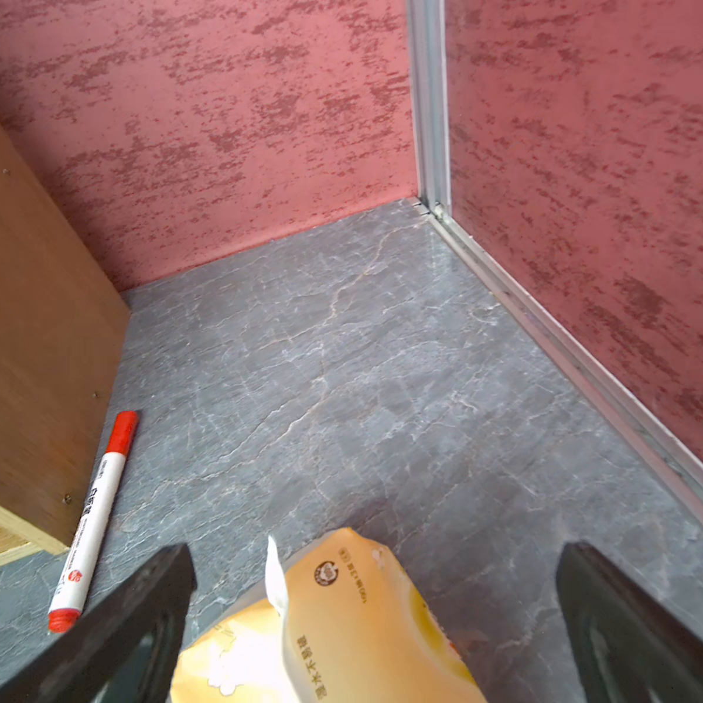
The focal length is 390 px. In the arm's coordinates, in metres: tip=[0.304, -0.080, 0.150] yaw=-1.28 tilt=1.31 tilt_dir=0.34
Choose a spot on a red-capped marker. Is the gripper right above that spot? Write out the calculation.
Red-capped marker: at (68, 601)
Going straight down, the gripper lands at: (415, 675)
Error right in the picture ≈ -0.201 m
Error up in the picture ≈ 0.039 m
Picture right, in the arm's axes = (cos(yaw), sin(yaw)) = (cos(-1.28), sin(-1.28)) = (0.287, -0.958)
Picture up, in the arm's axes = (-sin(yaw), cos(yaw)) = (0.958, 0.287)
Move = error right × picture right + error up × picture up = -0.201 × (0.287, -0.958) + 0.039 × (0.958, 0.287) = (-0.020, 0.204) m
New position = tip + move = (0.304, -0.080) + (-0.020, 0.204) = (0.284, 0.124) m
Length of the move = √((-0.020)² + 0.204²) = 0.205 m
Lined up (within 0.02 m)? 0.205 ≥ 0.02, so no
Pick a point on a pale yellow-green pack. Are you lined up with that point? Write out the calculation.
Pale yellow-green pack: at (350, 640)
Going straight down, the gripper lands at: (415, 675)
Error right in the picture ≈ -0.027 m
Error up in the picture ≈ 0.010 m
Picture right, in the arm's axes = (cos(yaw), sin(yaw)) = (cos(-1.28), sin(-1.28)) = (0.287, -0.958)
Picture up, in the arm's axes = (-sin(yaw), cos(yaw)) = (0.958, 0.287)
Move = error right × picture right + error up × picture up = -0.027 × (0.287, -0.958) + 0.010 × (0.958, 0.287) = (0.002, 0.029) m
New position = tip + move = (0.304, -0.080) + (0.002, 0.029) = (0.306, -0.051) m
Length of the move = √(0.002² + 0.029²) = 0.029 m
Lined up (within 0.02 m)? 0.029 ≥ 0.02, so no
